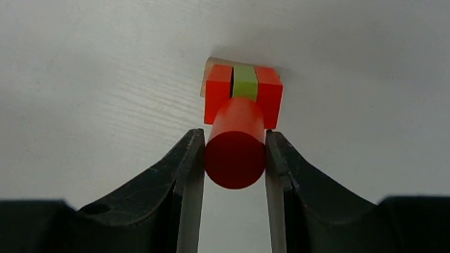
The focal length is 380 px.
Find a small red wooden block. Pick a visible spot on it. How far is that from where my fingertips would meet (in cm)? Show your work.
Where the fingertips would meet: at (234, 139), depth ≈ 14.9 cm
Small red wooden block: at (270, 85), depth ≈ 19.8 cm
Ahead = object depth − fingertip depth = 19.8 − 14.9 = 4.9 cm
Right of the fingertips ≈ 1.9 cm
Down from the fingertips ≈ -2.1 cm
Total distance = √(ahead² + right² + down²) = √(4.9² + 1.9² + (-2.1)²) = 5.7 cm
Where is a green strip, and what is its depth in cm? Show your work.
Location: (244, 77)
Edges: (233, 83), (257, 83)
Apparent size = 257 − 233 = 24 px
Physical size ≈ 1.3 cm
Distance from the camera = focal length × physical size / apparent size = 380 × 1.3 / 24 = 20.6 cm
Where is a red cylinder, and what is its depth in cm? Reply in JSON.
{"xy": [236, 144], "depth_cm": 14.1}
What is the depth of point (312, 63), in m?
0.270
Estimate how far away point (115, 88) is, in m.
0.276
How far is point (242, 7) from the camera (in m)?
0.261
